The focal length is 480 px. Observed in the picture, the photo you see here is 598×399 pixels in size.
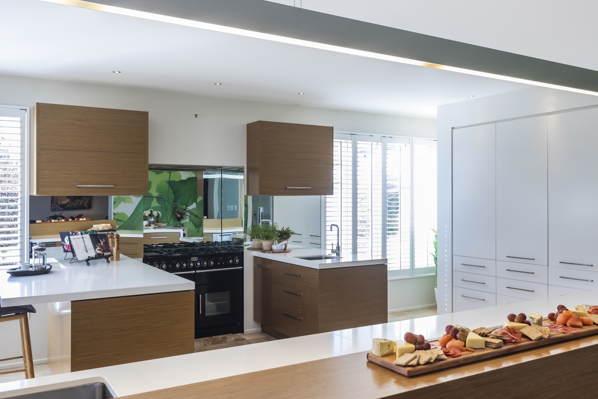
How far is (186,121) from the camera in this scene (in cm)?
524

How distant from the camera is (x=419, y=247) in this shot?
6.80m

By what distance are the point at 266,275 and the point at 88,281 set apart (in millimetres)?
2323

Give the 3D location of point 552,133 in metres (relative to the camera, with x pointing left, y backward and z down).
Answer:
(-2.34, -4.41, -0.61)

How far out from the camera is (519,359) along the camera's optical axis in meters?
1.62

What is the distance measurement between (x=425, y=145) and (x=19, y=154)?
4.97 metres

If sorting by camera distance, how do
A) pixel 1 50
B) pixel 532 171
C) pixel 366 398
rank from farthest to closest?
pixel 532 171, pixel 1 50, pixel 366 398

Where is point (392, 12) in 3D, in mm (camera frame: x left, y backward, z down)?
(-556, -2888, -1116)

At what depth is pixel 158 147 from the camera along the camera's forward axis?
5093 mm

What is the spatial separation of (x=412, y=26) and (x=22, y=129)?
3575 millimetres

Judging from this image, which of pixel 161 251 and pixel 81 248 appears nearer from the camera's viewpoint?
pixel 81 248

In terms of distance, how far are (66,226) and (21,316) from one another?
5.46ft

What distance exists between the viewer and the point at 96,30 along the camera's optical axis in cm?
327

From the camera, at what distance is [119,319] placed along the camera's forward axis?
2904mm

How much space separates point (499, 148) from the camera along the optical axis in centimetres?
490

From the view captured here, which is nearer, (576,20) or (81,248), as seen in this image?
(576,20)

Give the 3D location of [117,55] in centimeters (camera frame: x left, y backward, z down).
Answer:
(140, -381, -111)

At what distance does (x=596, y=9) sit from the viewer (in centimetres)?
278

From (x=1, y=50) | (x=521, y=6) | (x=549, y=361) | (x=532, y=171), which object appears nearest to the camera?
(x=549, y=361)

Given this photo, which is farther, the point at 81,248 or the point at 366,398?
the point at 81,248

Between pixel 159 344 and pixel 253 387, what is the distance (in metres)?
1.82

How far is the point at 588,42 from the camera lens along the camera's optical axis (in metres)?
3.37

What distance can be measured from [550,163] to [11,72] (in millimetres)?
4923
